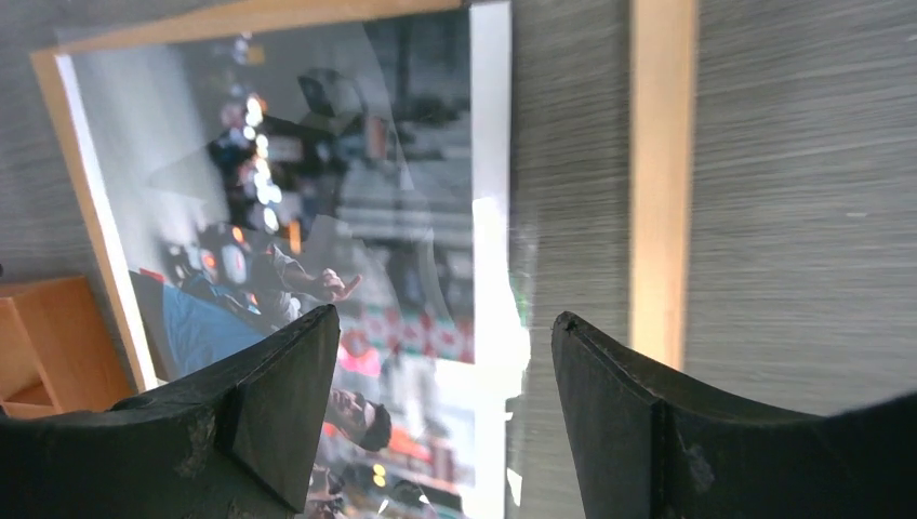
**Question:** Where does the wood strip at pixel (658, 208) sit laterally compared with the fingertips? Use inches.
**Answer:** Right 3.3 inches

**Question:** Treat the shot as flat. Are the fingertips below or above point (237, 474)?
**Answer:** Above

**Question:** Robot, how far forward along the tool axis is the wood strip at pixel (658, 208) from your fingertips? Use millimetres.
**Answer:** 55 millimetres

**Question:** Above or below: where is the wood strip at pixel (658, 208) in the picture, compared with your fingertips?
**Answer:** Above

